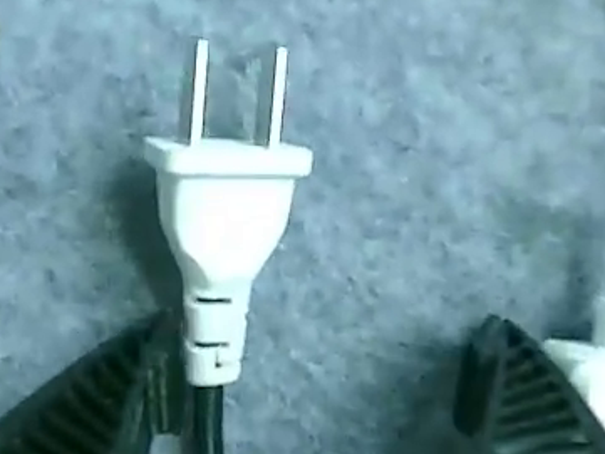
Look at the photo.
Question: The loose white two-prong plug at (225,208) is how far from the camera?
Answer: 11.2 cm

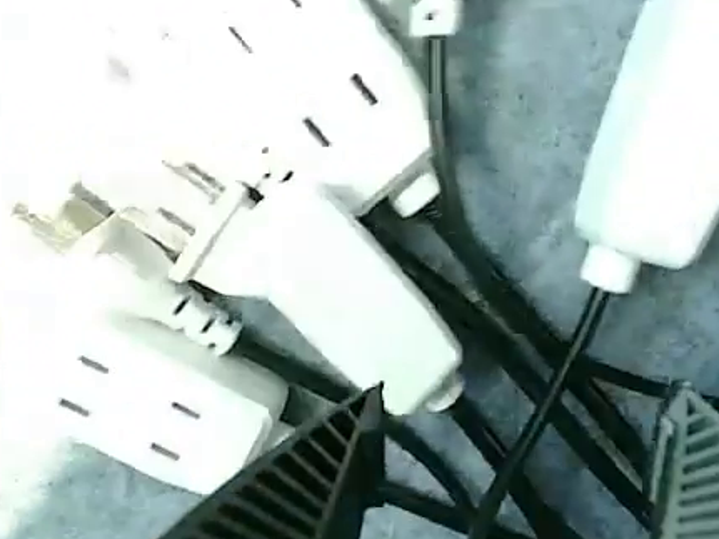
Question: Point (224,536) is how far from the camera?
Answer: 9.5 cm

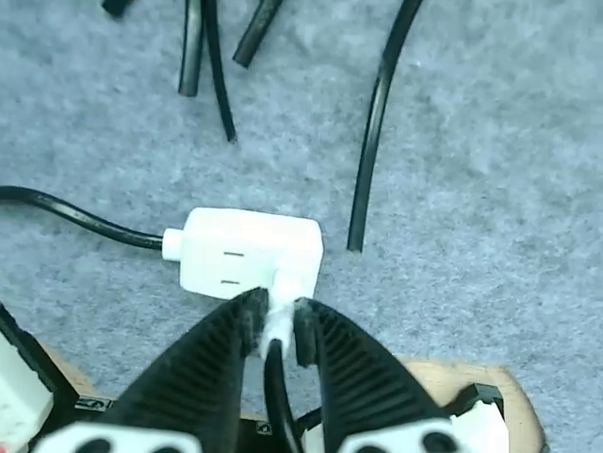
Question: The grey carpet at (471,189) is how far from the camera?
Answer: 13.8 cm

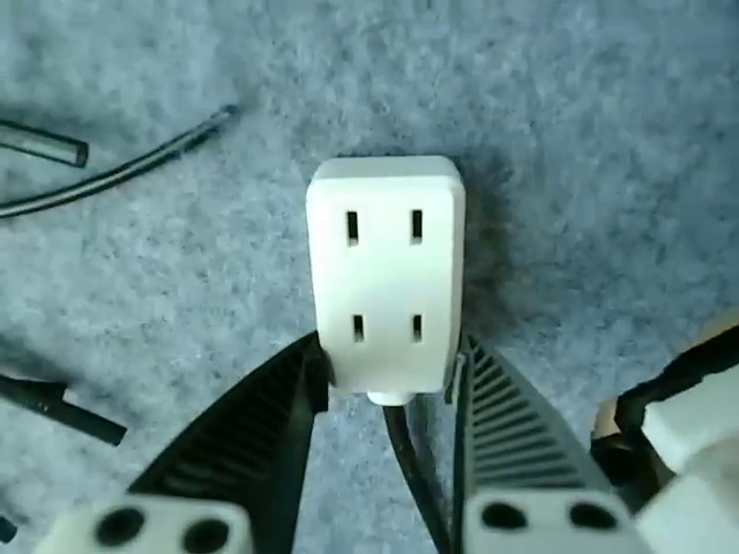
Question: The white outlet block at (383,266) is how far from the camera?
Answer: 10.4 cm

